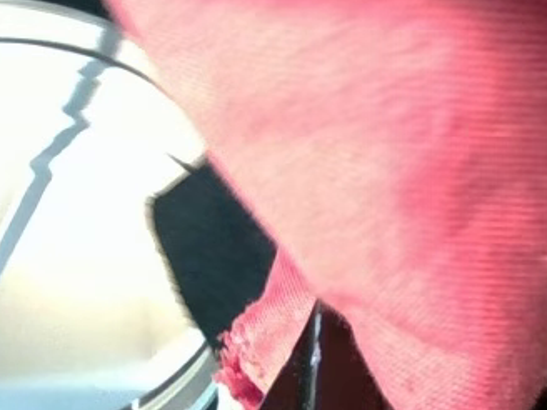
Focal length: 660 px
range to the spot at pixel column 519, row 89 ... 65 mm
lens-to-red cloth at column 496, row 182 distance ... 67 mm
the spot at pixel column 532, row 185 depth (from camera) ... 67 mm
